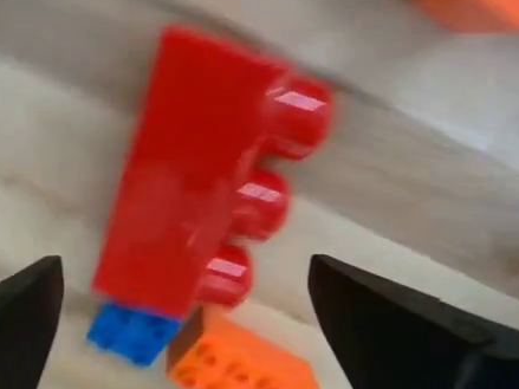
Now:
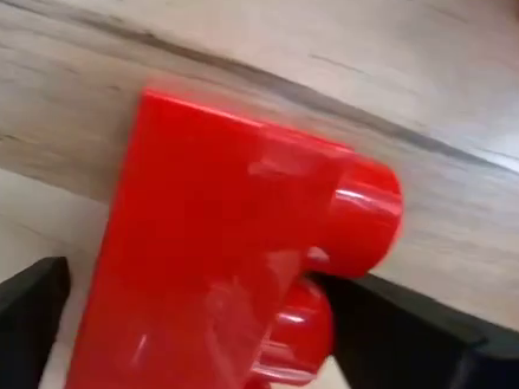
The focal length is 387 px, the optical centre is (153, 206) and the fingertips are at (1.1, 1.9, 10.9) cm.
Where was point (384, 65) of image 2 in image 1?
[316, 26]
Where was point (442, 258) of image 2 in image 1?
[359, 174]
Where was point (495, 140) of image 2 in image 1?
[391, 87]
